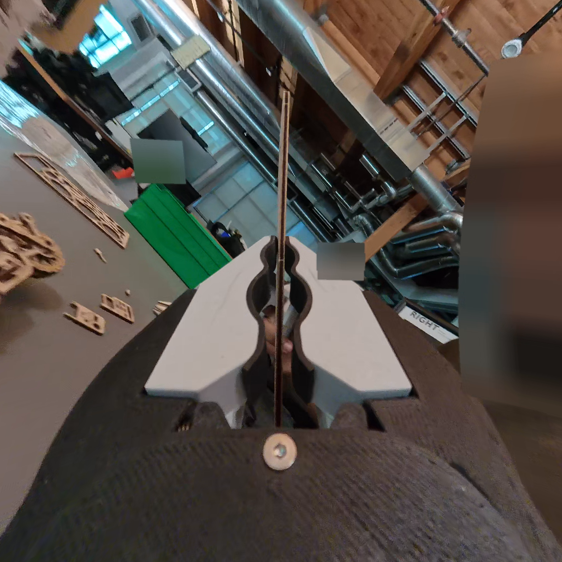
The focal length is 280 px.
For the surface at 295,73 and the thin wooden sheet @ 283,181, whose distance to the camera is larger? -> The surface at 295,73.
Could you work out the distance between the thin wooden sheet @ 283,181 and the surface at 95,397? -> 0.12 m.
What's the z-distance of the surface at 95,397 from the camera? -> 0.07 m.
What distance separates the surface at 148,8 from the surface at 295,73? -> 3.33 m.
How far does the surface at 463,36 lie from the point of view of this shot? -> 1.66 m.
